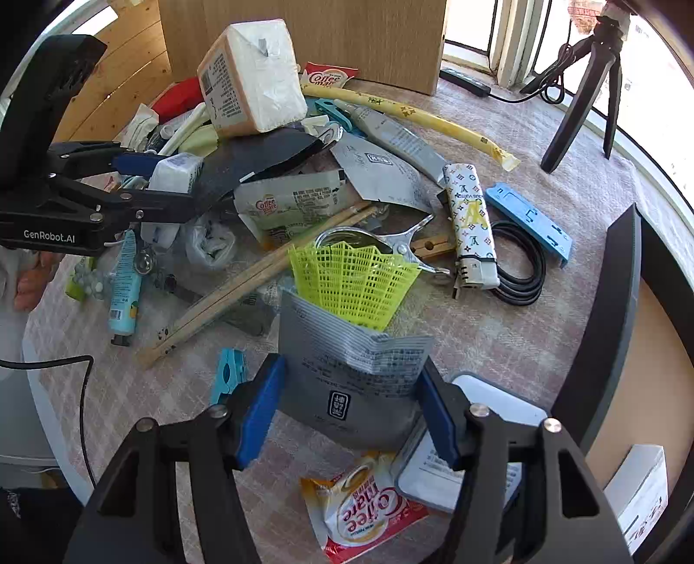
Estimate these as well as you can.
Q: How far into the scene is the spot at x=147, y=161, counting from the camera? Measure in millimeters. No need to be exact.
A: 146
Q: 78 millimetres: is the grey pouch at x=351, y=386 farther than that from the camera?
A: Yep.
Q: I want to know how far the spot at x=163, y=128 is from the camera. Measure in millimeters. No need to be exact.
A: 189
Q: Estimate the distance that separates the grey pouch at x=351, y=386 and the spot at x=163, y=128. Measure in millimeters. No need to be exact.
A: 293
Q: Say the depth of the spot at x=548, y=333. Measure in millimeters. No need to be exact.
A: 134
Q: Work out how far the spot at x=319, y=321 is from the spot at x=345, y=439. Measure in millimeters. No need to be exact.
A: 65
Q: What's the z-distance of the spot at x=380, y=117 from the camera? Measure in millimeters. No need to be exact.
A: 184
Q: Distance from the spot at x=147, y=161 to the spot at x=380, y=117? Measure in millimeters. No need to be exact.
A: 190
